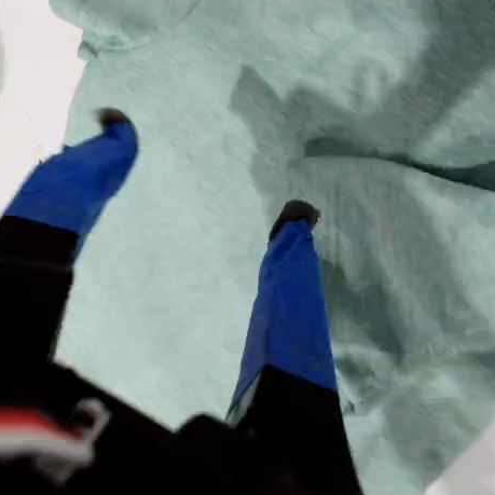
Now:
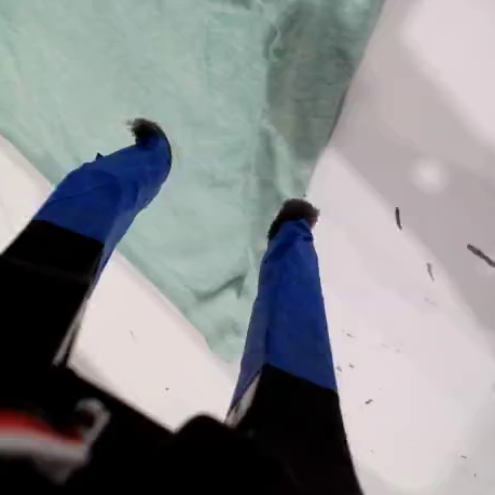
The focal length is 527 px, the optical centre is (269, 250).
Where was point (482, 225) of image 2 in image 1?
out of view
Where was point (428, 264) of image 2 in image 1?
out of view
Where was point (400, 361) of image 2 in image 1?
out of view
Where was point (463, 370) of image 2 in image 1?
out of view
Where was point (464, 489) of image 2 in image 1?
out of view
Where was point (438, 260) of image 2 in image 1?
out of view
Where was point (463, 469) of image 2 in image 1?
out of view
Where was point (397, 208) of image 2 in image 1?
out of view
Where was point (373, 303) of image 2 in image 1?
out of view
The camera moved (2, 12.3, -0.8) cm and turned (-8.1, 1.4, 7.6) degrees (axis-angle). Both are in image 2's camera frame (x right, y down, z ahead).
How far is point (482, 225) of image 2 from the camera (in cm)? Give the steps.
Same point in image 1: out of view, so can't triangulate
Depth by eye ~ 22.6 cm
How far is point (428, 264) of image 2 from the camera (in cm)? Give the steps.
Same point in image 1: out of view, so can't triangulate
Depth by eye ~ 24.7 cm
